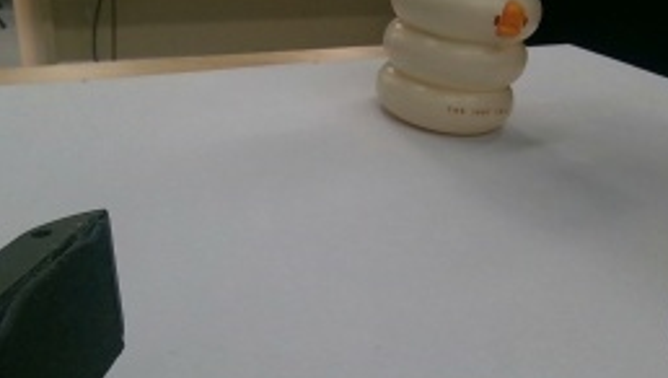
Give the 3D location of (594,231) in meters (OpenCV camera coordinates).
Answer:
(0.144, 0.024, 0.308)

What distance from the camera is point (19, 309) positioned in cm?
6.5

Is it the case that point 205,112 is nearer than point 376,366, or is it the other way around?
point 376,366

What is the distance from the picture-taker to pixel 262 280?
0.235m

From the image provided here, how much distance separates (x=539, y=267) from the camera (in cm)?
27.0

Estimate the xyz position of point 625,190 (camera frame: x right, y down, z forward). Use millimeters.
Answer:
(188, 1, 362)

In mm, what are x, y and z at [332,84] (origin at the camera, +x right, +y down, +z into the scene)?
(-1, -87, 473)

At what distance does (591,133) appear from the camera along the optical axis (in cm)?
45.1

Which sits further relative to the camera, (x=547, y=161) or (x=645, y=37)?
(x=645, y=37)

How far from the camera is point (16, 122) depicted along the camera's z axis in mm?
338

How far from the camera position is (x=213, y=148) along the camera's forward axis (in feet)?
1.114

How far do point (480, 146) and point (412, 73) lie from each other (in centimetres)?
6.9

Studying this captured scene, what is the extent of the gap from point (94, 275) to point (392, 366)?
14.1 cm

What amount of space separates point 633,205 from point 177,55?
1491mm

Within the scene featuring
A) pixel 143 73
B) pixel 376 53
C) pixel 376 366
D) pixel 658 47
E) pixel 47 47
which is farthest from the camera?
pixel 47 47

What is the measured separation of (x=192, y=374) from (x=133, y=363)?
21 mm

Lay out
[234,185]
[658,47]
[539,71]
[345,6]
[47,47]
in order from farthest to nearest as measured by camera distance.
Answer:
[345,6] → [47,47] → [658,47] → [539,71] → [234,185]

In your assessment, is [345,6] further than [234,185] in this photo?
Yes

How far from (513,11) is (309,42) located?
5.020 feet

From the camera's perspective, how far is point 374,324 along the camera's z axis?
0.720ft

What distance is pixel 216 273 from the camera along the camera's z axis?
0.236 m

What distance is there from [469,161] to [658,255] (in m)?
0.124

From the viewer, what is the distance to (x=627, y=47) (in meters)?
0.905
